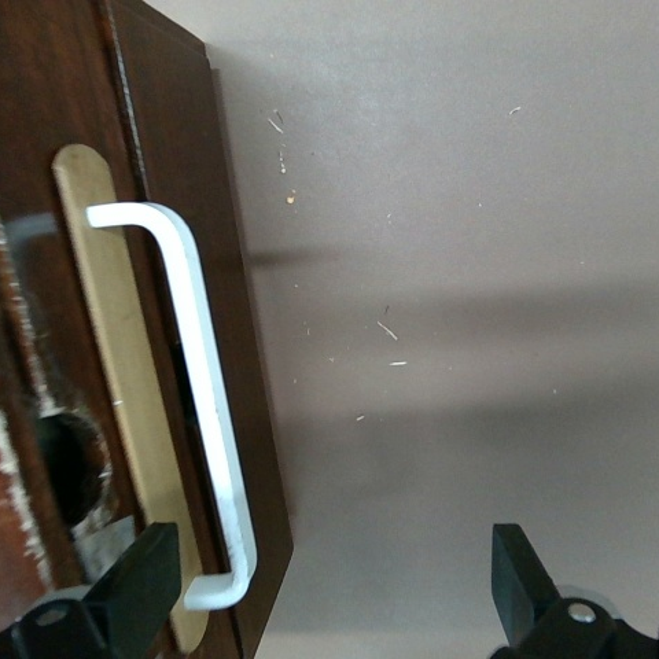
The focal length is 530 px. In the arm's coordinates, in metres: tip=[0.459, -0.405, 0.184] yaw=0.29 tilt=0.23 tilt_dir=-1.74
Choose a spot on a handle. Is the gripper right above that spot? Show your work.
Handle: pixel (210, 591)
Spot straight below the gripper: (383, 344)
Gap right in the image: about -0.054 m
Gap up in the image: about -0.045 m
Image right, in the arm's axes = (cos(yaw), sin(yaw)) = (cos(0.29), sin(0.29)) = (0.958, 0.286)
Image up, in the arm's axes = (-sin(yaw), cos(yaw)) = (-0.286, 0.958)
Move = gap right * image right + gap up * image up = -0.054 * (0.958, 0.286) + (-0.045) * (-0.286, 0.958) = (-0.039, -0.059) m
Target = tip + move = (0.459, -0.405) + (-0.039, -0.059) = (0.420, -0.464) m
Length of the move = sqrt((-0.039)^2 + (-0.059)^2) = 0.071 m
Lined up (within 0.02 m)? 0.071 >= 0.02, so no
